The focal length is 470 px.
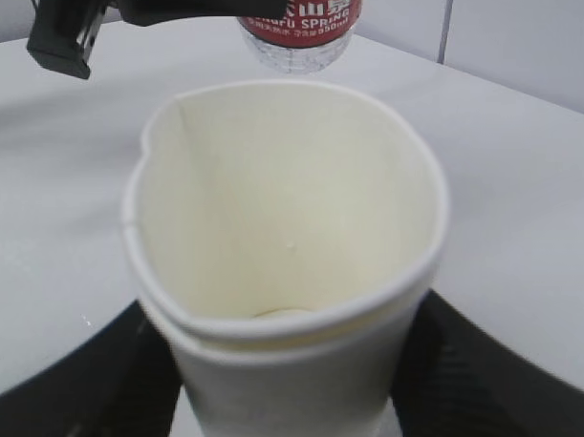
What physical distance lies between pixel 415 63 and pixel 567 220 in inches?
9.97

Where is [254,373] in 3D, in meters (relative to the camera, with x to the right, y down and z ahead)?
(-0.006, 0.024, 0.073)

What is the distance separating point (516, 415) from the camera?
6.2 cm

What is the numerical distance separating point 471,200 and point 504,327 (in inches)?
3.76

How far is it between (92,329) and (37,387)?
15.7cm

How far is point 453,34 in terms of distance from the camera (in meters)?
0.433

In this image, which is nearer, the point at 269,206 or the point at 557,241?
the point at 269,206

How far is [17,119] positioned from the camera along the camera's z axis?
402 millimetres

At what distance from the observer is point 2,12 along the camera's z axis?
571 mm

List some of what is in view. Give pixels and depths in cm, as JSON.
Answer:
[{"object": "cup", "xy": [287, 225], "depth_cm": 13.9}]

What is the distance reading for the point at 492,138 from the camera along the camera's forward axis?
13.22 inches

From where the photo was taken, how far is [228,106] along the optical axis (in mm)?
115

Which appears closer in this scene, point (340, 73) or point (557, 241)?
point (557, 241)

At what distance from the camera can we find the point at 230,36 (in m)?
0.563

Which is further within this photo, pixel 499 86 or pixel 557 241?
pixel 499 86

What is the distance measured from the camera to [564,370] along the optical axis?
18.7 cm

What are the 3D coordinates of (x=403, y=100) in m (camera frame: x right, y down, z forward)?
(0.095, -0.100, 0.394)

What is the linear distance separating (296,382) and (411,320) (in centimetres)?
3.1
